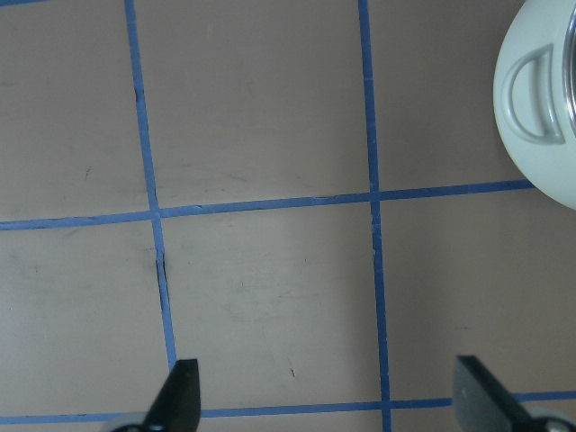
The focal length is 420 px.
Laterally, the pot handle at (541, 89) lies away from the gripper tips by 17.2 centimeters to the right.
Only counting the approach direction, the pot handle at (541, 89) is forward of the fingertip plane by 15.8 centimeters.
